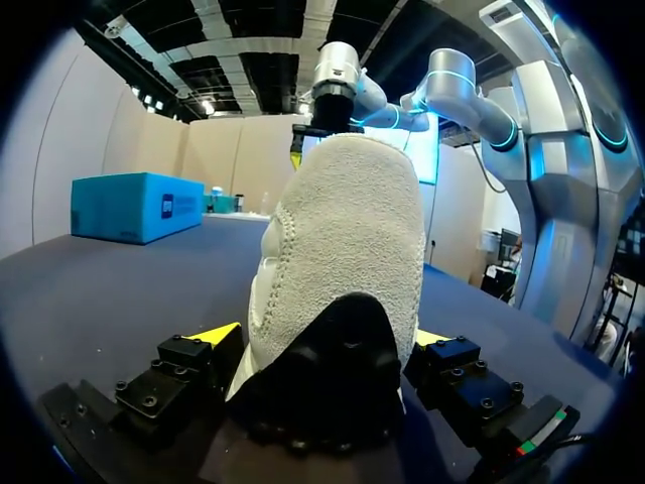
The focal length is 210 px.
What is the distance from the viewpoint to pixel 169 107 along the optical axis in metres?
3.42

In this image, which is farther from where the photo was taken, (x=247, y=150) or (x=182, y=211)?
(x=247, y=150)

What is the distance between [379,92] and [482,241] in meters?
2.83

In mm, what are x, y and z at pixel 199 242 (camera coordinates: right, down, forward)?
(-259, -10, 403)

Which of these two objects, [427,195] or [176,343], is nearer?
[176,343]

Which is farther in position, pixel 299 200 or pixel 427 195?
pixel 427 195

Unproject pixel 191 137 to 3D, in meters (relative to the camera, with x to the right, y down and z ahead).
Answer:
(-1.678, -1.429, 2.147)

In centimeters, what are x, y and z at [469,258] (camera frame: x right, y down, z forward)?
(201.8, 15.7, 238.7)

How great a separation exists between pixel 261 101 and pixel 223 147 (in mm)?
3224

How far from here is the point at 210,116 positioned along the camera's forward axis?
4407 mm

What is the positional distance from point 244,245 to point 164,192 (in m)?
0.23

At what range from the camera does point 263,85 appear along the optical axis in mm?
3876

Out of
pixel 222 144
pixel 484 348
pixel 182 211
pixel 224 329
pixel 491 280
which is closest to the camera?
pixel 224 329

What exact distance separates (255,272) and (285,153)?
2215 millimetres

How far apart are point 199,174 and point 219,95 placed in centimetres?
356.3

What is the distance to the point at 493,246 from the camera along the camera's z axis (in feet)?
6.96

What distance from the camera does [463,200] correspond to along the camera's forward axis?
223.7cm

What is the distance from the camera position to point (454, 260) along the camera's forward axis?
2.38m

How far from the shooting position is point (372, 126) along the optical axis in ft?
1.96

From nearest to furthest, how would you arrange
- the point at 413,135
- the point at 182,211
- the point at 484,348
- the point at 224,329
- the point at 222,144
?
the point at 224,329
the point at 484,348
the point at 182,211
the point at 413,135
the point at 222,144

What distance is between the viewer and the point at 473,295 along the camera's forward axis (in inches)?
11.27

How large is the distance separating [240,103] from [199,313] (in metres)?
5.76

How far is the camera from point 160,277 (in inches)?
8.09
